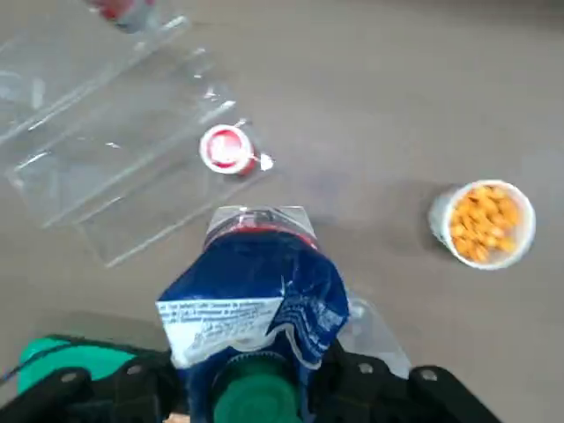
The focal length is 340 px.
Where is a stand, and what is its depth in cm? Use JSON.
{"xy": [114, 176], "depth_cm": 50.4}
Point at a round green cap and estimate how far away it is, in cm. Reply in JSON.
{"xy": [256, 391], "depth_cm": 9.4}
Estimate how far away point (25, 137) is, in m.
0.50
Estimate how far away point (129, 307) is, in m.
0.53
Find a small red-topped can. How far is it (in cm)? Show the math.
Pixel: (226, 148)
Edges: (214, 127), (239, 174)
Span in the image = sqrt((239 - 214)^2 + (174 - 127)^2) = 53 px
True span ≈ 6.1 cm
Distance from the camera = focal length * true span / span in the image = 340 * 6.1 / 53 = 39.1 cm
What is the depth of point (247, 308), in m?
0.10
